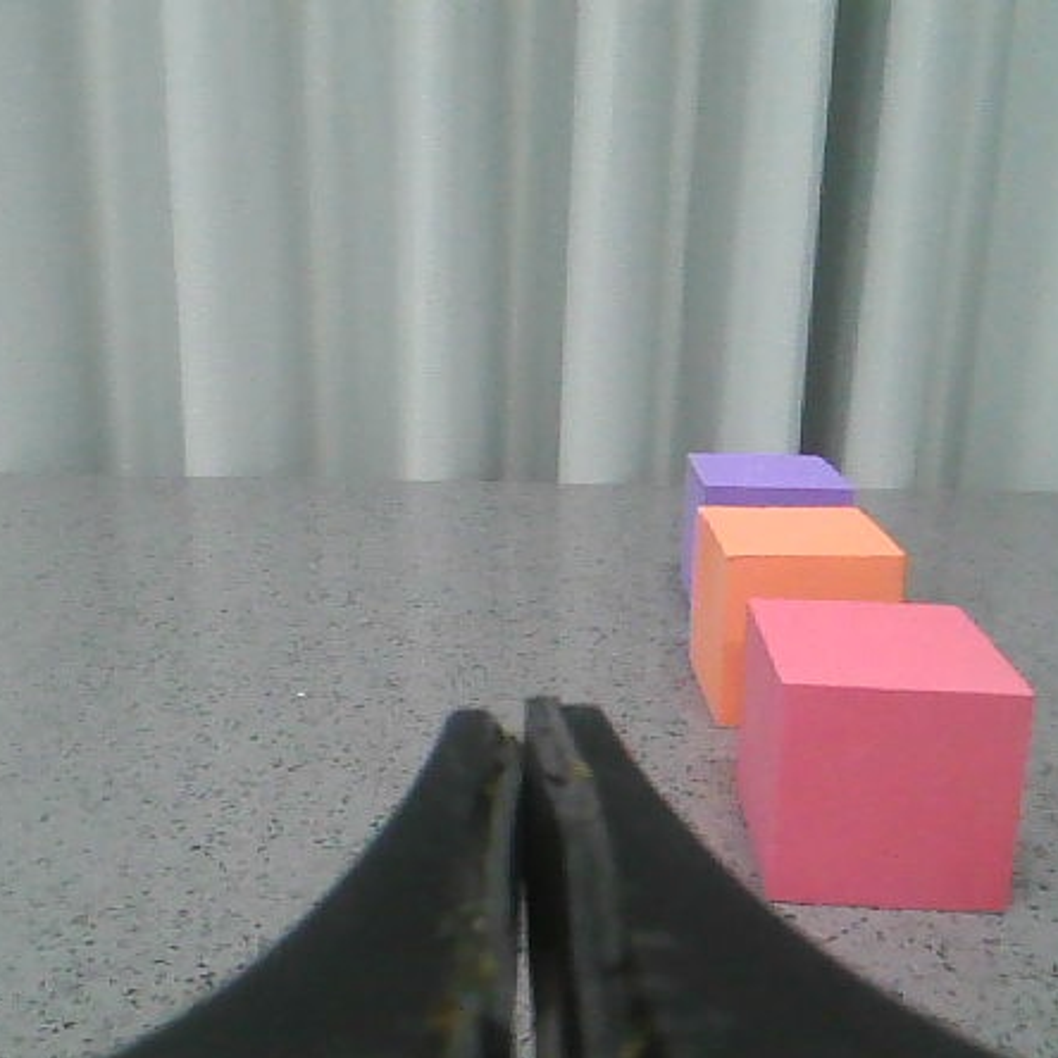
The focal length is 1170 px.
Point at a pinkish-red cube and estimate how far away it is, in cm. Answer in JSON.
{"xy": [885, 737], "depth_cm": 28.3}
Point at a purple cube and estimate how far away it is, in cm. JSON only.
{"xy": [720, 477], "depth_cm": 48.7}
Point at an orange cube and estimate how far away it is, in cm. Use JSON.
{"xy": [758, 554], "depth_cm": 37.9}
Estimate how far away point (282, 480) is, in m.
0.712
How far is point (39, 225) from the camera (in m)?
0.694
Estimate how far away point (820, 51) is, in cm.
65.2
